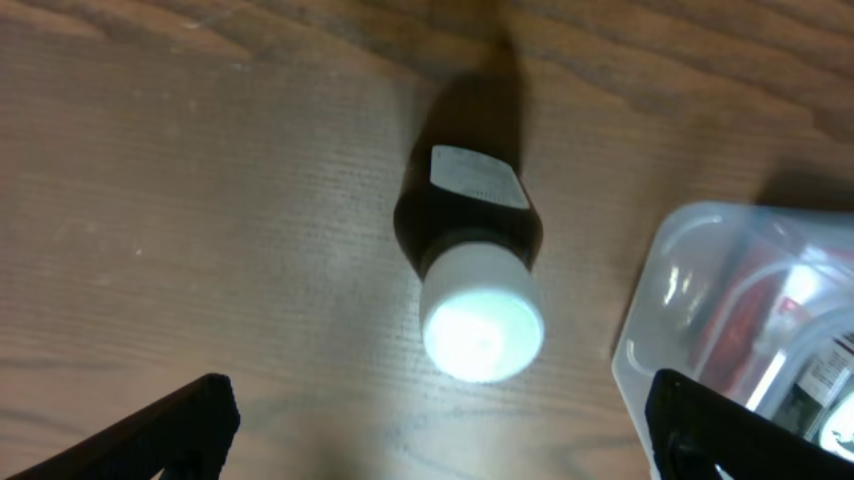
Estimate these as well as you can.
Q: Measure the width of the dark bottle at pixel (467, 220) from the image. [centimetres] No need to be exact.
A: 5 cm
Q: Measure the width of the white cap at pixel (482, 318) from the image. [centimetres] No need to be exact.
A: 3 cm
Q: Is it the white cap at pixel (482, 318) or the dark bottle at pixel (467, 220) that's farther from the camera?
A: the dark bottle
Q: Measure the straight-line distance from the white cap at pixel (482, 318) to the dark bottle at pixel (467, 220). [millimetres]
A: 35 mm
